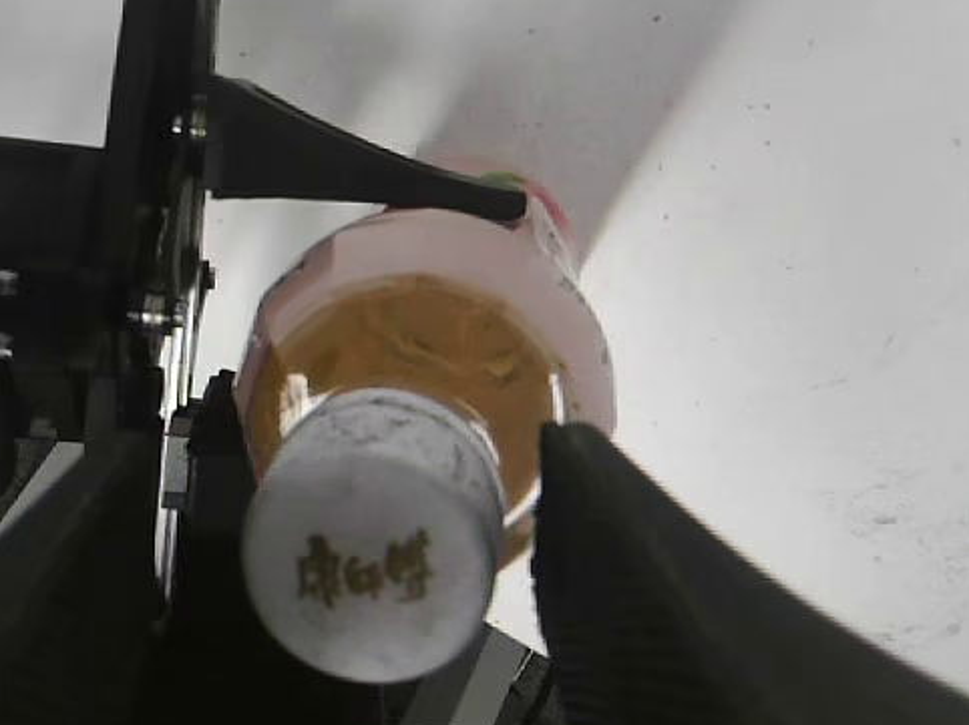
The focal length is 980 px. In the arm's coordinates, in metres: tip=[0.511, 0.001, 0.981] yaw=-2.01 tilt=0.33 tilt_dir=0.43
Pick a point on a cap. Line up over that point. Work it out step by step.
Cap: at (372, 543)
Going straight down, the gripper lands at: (347, 500)
Error right in the image ~ 0.007 m
Error up in the image ~ 0.002 m
Image right, in the arm's axes = (cos(yaw), sin(yaw)) = (cos(-2.01), sin(-2.01)) = (-0.425, -0.905)
Image up, in the arm's axes = (-sin(yaw), cos(yaw)) = (0.905, -0.425)
Move = error right * image right + error up * image up = 0.007 * (-0.425, -0.905) + 0.002 * (0.905, -0.425) = (-0.001, -0.007) m
Goal = tip + move = (0.511, 0.001) + (-0.001, -0.007) = (0.510, -0.006) m
Distance to move = sqrt((-0.001)**2 + (-0.007)**2) = 0.007 m
Already lined up (within 0.02 m)? 0.007 < 0.02, so yes
